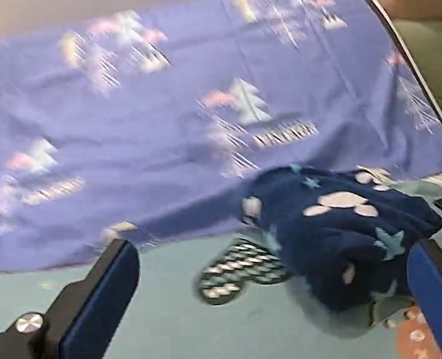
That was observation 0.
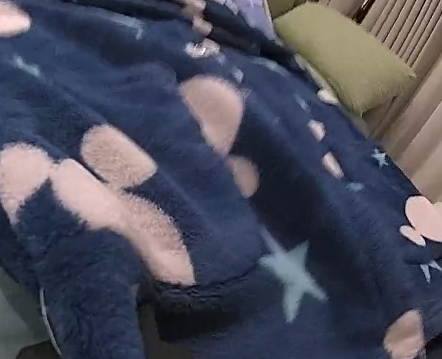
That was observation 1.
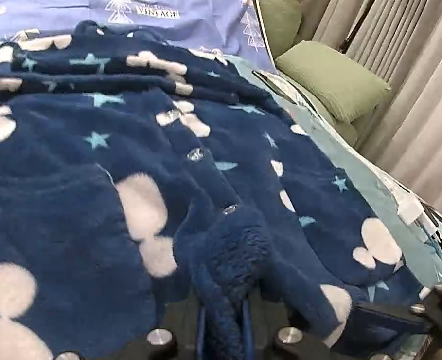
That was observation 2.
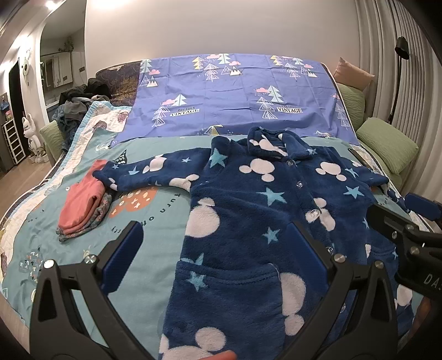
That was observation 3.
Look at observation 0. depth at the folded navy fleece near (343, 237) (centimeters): 40
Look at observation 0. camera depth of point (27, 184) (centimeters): 85
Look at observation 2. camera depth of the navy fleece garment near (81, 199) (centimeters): 17
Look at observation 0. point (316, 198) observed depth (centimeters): 48
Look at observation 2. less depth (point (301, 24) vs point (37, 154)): point (37, 154)
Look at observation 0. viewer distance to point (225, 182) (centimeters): 83
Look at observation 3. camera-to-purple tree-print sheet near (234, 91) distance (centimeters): 85
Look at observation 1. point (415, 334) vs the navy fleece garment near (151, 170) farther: point (415, 334)
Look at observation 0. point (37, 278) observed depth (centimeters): 56
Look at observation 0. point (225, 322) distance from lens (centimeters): 44
